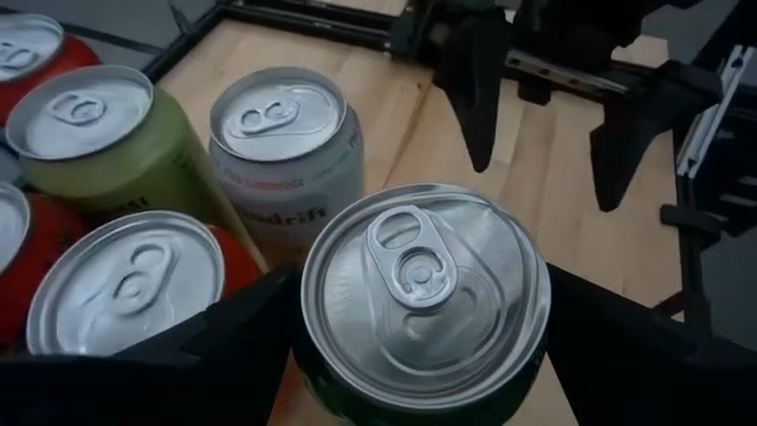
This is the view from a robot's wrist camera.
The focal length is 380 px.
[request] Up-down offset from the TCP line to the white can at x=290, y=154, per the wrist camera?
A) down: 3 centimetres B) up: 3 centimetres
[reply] B
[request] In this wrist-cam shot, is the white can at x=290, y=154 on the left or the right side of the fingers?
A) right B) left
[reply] B
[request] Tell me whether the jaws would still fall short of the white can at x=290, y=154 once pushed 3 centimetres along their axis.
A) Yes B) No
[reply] A
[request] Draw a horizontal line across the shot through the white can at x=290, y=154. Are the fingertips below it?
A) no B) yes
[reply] B
